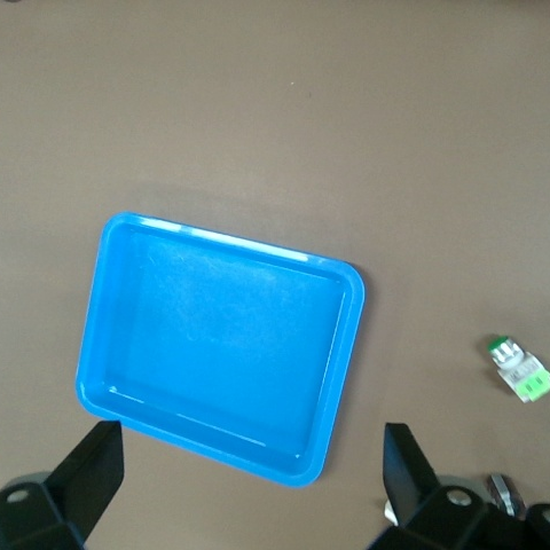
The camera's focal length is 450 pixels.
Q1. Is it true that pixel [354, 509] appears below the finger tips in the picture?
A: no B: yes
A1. B

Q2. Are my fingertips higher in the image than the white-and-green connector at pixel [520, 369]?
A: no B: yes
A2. A

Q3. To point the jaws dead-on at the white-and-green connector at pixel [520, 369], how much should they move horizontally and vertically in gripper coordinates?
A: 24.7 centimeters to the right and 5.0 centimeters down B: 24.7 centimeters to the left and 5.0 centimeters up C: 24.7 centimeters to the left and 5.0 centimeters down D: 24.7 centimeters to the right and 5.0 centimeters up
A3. A

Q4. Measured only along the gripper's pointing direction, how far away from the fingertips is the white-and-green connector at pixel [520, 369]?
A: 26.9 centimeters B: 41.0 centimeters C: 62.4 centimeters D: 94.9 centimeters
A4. A

